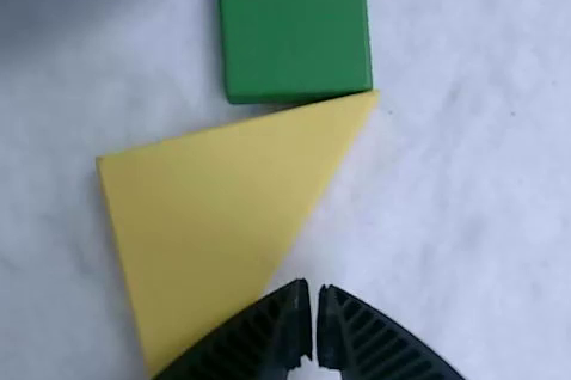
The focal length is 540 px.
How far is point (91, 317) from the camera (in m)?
0.134
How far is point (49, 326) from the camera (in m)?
0.133
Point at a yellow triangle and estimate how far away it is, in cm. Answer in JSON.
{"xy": [216, 220], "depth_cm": 13.2}
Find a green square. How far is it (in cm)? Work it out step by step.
Location: (295, 23)
Opposite edges: (220, 27), (366, 18)
Span in pixels = sqrt((366 - 220)**2 + (27 - 18)**2) = 146 px
Actual span ~ 3.7 cm
Depth = focal length * actual span / span in pixels = 540 * 3.7 / 146 = 13.7 cm
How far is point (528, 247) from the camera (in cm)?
14.2
